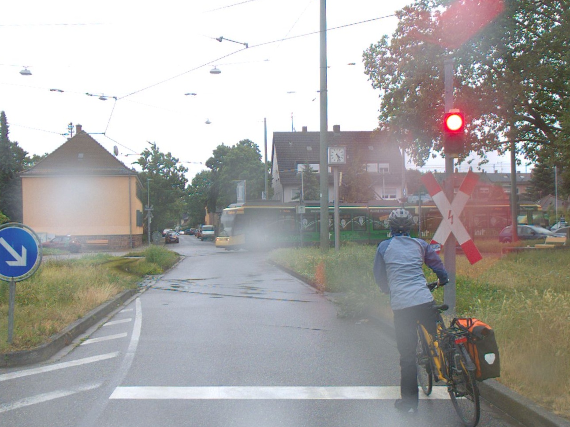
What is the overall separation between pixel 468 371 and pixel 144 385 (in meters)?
4.53

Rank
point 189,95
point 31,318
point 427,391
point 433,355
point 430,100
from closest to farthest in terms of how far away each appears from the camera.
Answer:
1. point 427,391
2. point 433,355
3. point 31,318
4. point 189,95
5. point 430,100

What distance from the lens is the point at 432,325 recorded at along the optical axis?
19.9 ft

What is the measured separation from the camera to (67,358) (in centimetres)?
843

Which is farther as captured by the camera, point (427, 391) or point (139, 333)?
point (139, 333)

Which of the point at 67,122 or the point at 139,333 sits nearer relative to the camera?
the point at 67,122

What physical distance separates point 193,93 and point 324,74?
5312mm

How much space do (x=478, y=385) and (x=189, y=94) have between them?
19.6 meters

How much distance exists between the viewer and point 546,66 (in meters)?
31.4

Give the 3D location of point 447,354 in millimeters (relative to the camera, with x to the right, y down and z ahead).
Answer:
(1346, 1110, 5937)

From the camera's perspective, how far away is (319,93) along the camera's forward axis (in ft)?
87.4

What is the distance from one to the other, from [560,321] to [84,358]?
17.7 ft

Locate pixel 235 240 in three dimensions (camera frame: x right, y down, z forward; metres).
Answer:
(-3.39, 1.72, 48.34)

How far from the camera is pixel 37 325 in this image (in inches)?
394

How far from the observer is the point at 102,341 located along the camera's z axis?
9105 mm

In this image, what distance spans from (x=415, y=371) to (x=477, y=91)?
108 feet

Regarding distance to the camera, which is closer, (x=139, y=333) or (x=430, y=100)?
(x=139, y=333)

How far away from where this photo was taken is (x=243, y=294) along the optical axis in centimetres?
1639

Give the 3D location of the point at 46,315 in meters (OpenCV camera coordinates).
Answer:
(-3.61, 1.48, 10.60)

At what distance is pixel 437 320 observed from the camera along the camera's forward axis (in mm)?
6068

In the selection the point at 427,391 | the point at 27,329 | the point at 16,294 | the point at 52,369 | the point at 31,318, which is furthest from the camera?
the point at 16,294

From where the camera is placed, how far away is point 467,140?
38137 millimetres

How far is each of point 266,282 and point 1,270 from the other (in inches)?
456
